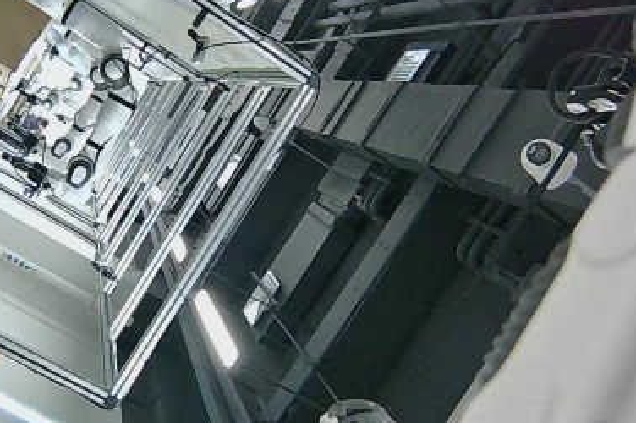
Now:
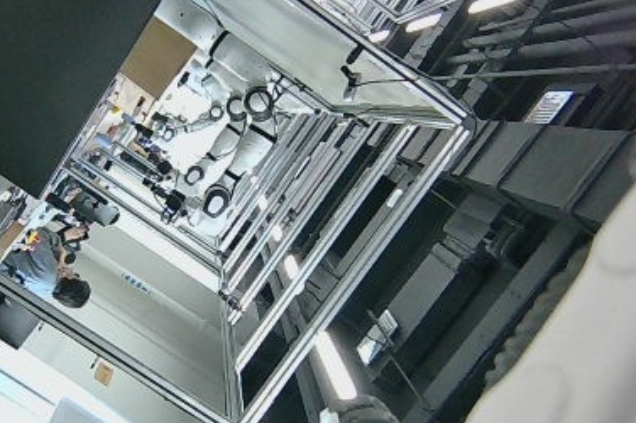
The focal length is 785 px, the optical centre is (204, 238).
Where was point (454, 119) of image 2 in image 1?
[299, 78]
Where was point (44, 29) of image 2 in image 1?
out of view
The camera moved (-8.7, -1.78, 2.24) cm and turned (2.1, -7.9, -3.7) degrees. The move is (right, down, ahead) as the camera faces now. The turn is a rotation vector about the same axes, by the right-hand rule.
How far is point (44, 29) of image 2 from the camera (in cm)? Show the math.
In image 1: out of view, so can't triangulate
Estimated depth ≈ 72.3 cm
